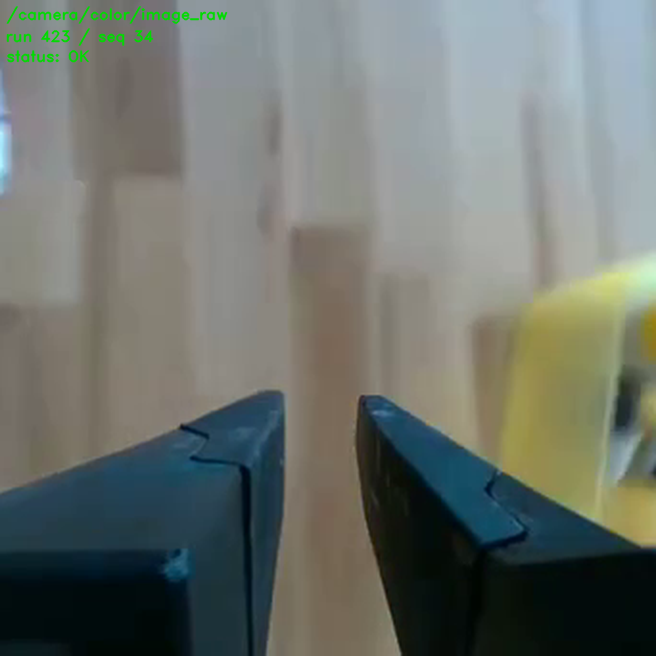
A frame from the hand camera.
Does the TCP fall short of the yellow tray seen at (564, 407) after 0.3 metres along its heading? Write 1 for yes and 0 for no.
0
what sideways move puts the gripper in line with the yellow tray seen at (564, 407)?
0.116 metres right
